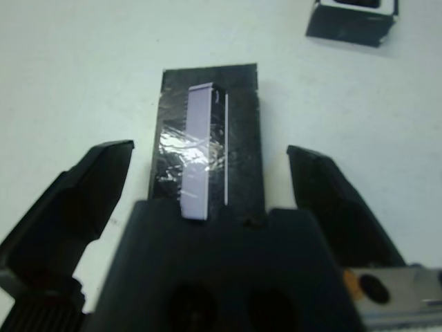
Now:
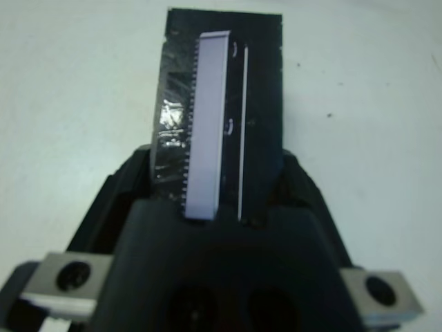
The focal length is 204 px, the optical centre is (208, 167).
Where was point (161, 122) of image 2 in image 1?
moved
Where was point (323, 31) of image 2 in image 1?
out of view
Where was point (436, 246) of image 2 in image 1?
out of view
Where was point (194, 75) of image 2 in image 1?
moved
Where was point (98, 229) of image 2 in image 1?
on the gripper
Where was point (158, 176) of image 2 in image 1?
moved
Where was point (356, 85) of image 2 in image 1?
out of view
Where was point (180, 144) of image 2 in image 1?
moved
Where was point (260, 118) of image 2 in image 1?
moved
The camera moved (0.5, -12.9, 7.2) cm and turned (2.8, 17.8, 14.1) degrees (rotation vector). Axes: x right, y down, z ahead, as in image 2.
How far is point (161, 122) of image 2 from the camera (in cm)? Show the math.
Same point in image 1: it moved, so can't triangulate
Depth ≈ 9.1 cm
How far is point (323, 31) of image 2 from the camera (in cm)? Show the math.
Same point in image 1: out of view, so can't triangulate
Depth ≈ 19.8 cm
